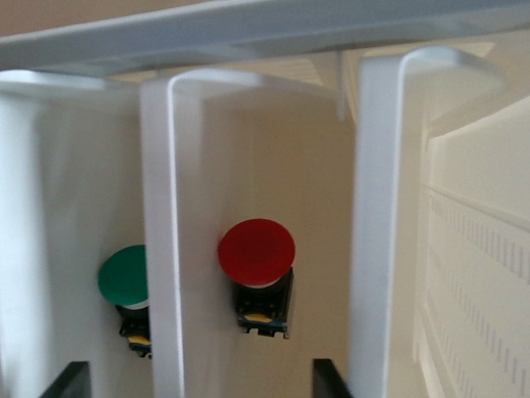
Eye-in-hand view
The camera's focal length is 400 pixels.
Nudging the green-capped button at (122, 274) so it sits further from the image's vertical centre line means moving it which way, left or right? Left
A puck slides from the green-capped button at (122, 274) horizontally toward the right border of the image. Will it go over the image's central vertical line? Yes
